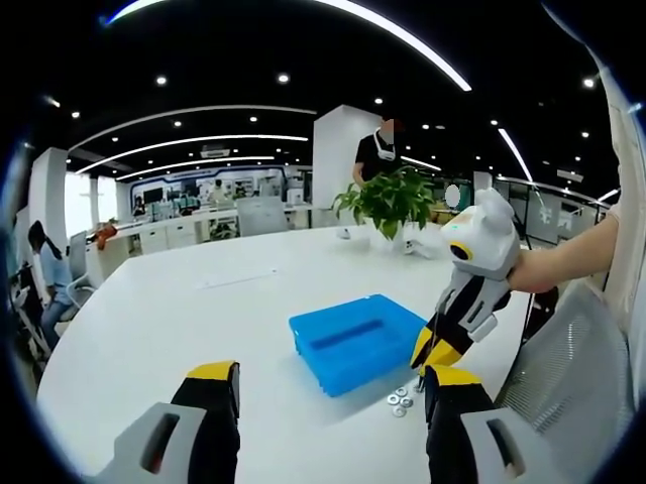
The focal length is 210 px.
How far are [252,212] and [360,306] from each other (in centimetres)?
159.2

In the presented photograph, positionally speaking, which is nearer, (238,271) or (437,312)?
(437,312)

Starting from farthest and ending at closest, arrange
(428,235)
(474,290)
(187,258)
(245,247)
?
(428,235)
(245,247)
(187,258)
(474,290)

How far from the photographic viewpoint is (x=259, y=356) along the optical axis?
0.27 meters

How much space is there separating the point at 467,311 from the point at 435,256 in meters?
0.64

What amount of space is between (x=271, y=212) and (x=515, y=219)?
1844 millimetres

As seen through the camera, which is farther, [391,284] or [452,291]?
[391,284]

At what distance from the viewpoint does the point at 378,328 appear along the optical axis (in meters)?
0.34

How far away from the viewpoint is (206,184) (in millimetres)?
4235

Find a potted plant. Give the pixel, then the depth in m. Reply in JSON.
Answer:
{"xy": [389, 202], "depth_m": 0.667}

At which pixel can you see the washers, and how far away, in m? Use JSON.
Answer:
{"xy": [404, 402], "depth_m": 0.200}

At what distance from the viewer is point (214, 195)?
4308 mm

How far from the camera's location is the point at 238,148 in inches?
174.29

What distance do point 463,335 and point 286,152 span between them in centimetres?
553.6

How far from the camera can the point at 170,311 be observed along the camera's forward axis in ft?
1.15

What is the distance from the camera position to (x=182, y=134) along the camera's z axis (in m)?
3.04

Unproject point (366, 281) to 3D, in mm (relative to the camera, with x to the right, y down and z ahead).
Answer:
(81, 51, 536)

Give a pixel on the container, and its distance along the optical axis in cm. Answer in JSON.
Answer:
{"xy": [353, 344], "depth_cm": 30.5}

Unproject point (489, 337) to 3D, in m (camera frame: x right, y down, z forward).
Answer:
(0.280, 0.137, 0.295)

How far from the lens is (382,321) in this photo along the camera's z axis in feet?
1.16
